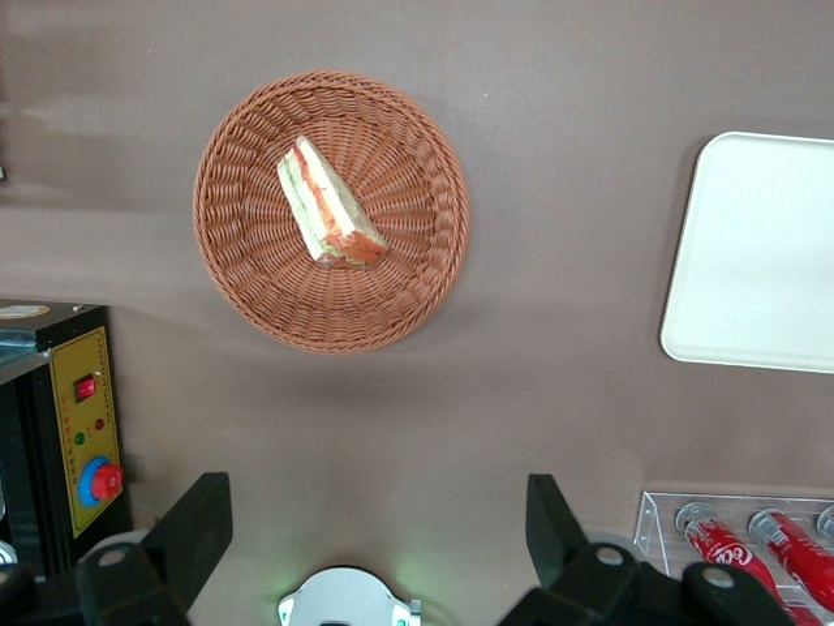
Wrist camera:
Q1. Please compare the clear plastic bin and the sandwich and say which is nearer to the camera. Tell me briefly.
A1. The sandwich, it seems.

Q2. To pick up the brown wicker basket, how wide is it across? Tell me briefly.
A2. 29cm

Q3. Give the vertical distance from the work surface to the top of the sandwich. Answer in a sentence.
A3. Its top is 13cm up.

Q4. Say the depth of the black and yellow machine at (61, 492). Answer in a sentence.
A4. It's roughly 55cm from the lens.

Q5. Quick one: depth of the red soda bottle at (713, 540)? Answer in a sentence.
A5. It's about 64cm away.

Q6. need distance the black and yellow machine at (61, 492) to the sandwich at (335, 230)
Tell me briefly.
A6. About 42cm.

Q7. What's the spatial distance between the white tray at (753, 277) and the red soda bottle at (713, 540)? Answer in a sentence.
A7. It comes to 33cm.

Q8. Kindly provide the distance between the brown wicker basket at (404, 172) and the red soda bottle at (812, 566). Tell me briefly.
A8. Close to 68cm.

